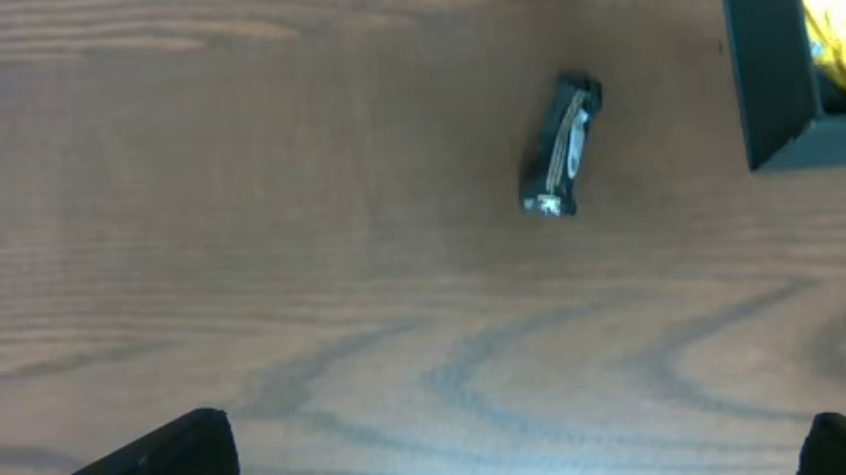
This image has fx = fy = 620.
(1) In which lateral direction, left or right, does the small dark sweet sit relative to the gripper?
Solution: Right.
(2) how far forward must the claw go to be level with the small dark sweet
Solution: About 24.0 centimetres.
